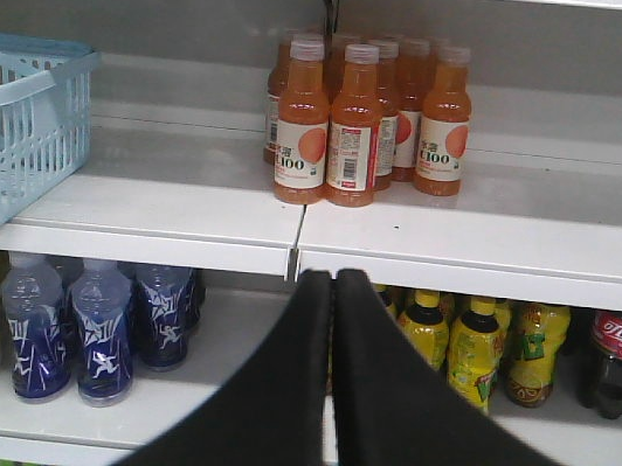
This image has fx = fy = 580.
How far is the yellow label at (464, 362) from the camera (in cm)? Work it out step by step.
Real size ≈ 5.8 cm
Edge pixels: (448, 359), (495, 370)
Size in pixels = √((495 - 448)² + (370 - 359)²) = 48 px
Distance from the camera = focal length · real size / size in pixels = 580 · 5.8 / 48 = 70.1 cm
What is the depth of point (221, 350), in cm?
90.8
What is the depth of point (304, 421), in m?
0.067
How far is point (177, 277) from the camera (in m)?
0.833
